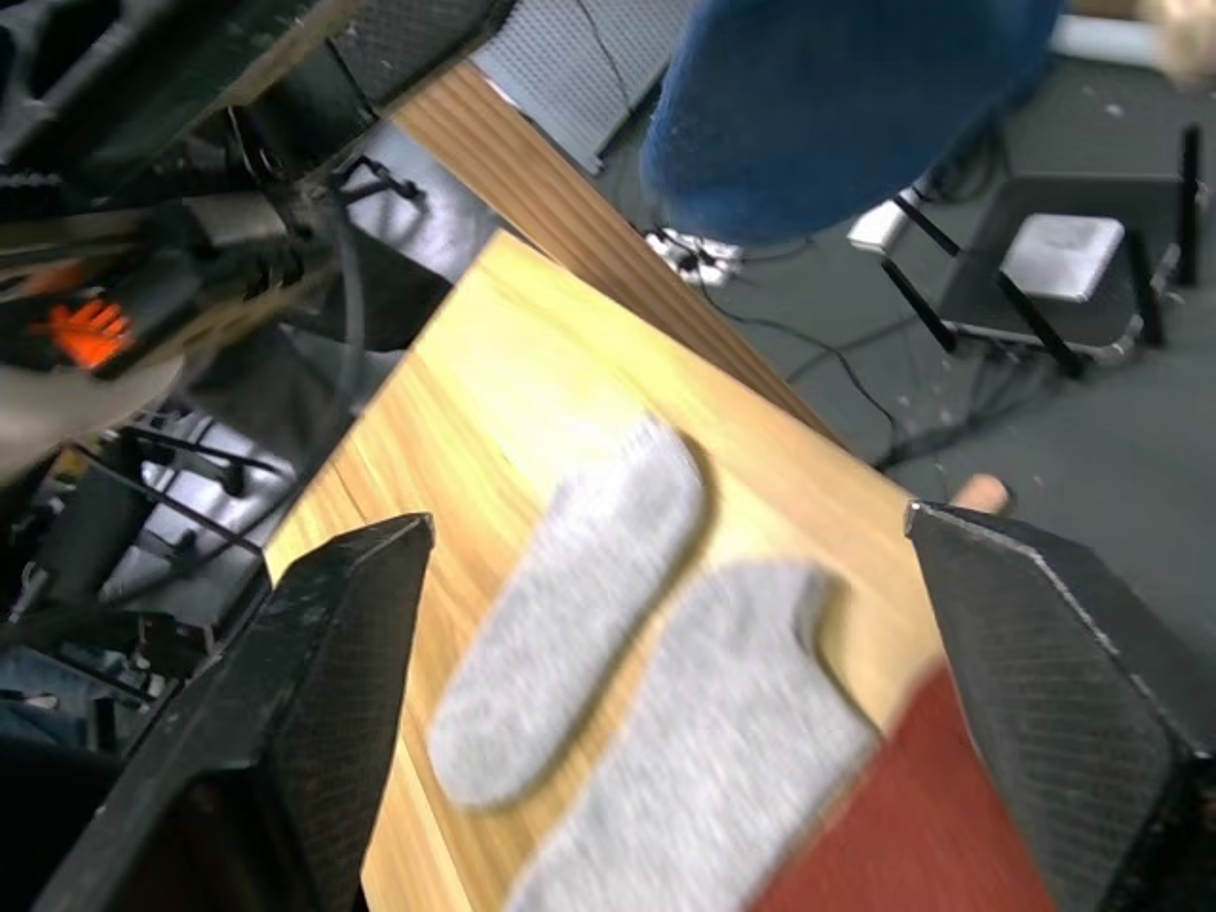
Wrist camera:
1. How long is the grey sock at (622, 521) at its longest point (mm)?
185
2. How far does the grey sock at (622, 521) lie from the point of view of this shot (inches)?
13.0
